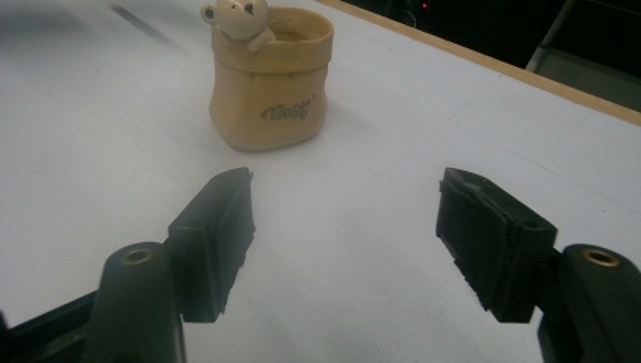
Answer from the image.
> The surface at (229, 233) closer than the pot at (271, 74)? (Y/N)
Y
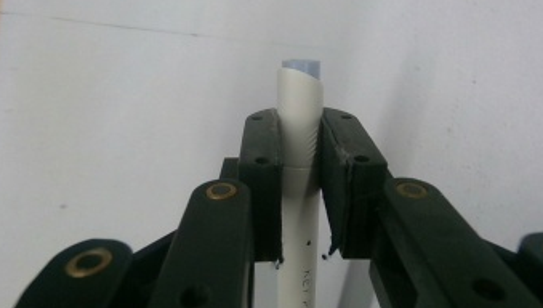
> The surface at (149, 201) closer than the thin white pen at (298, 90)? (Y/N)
N
